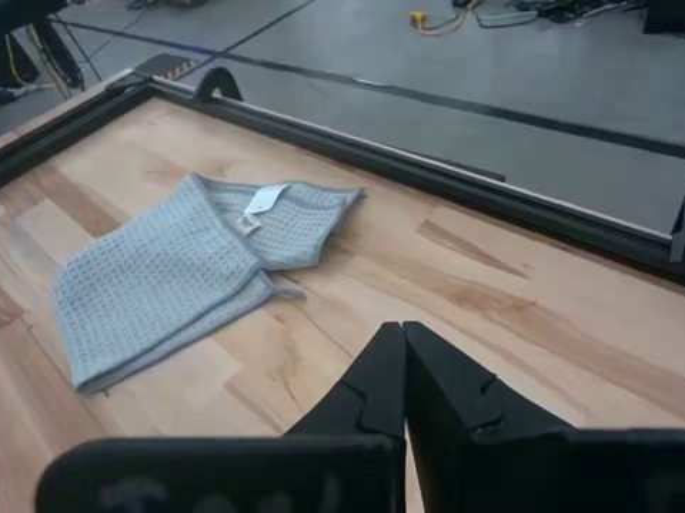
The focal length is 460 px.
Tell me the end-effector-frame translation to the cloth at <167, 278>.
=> Left by 178 mm, down by 106 mm, forward by 287 mm
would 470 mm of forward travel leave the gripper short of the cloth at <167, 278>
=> No
